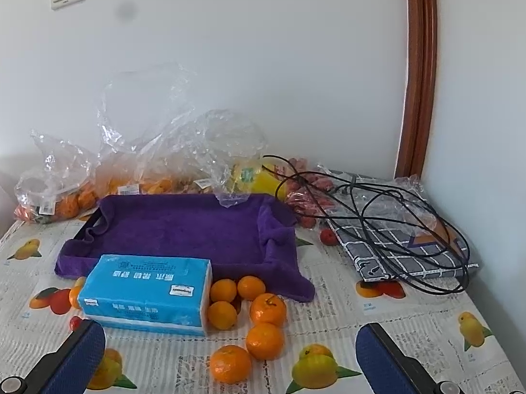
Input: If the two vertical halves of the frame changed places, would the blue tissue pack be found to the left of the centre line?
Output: no
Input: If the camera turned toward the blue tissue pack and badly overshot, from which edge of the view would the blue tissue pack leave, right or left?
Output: right
